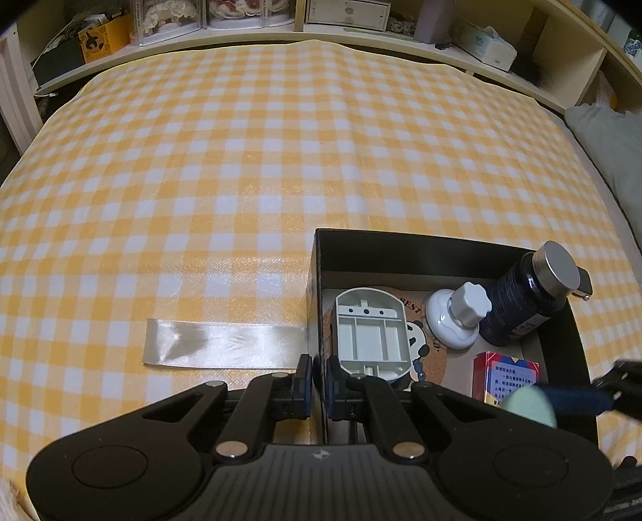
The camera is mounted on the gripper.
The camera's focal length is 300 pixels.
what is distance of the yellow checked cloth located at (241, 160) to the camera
roughly 26.2 centimetres
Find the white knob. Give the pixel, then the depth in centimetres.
(458, 317), 20.4 centimetres
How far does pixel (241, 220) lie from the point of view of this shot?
roughly 23.6 centimetres
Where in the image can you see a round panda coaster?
(421, 345)
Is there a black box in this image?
yep
